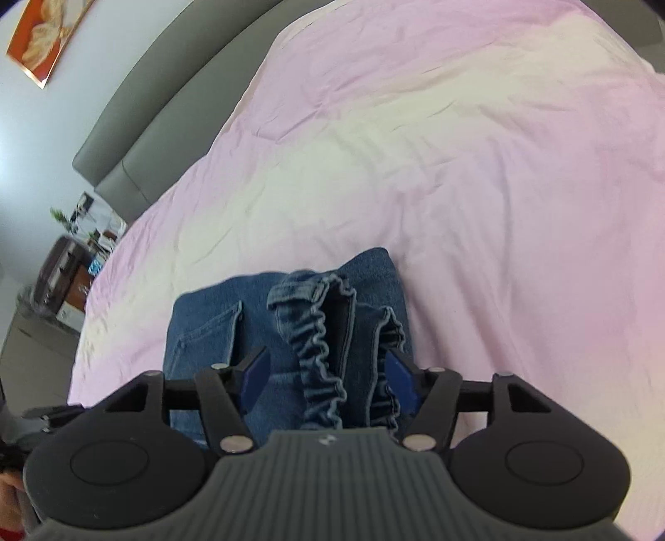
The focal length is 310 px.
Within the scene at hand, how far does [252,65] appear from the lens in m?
0.78

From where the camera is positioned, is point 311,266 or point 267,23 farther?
point 267,23

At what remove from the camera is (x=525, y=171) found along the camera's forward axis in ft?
0.78

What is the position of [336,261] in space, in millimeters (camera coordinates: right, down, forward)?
(5, -22, 335)

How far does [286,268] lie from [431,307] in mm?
194

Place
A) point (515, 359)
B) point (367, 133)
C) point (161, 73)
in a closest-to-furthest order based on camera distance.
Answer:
point (515, 359), point (367, 133), point (161, 73)

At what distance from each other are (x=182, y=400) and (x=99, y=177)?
1.67 m

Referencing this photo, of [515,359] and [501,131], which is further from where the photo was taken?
[501,131]

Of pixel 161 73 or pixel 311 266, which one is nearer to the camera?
pixel 311 266

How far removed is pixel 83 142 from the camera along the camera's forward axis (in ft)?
3.66

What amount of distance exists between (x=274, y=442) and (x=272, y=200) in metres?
0.46

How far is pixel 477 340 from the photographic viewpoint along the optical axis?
0.21 meters

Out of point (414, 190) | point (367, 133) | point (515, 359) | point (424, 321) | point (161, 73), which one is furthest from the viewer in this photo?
point (161, 73)

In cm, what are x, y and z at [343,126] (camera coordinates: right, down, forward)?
(1.9, -24.7, 45.4)

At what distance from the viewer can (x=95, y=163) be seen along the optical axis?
3.656 ft

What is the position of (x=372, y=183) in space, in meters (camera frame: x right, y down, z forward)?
(0.049, -0.117, 0.357)

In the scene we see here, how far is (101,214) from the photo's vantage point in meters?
1.51

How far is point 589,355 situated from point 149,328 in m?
0.69

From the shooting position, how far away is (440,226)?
275 millimetres

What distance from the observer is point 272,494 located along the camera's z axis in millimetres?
43

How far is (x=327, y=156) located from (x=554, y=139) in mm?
318

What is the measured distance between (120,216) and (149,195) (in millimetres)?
338

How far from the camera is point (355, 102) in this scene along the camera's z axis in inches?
18.21
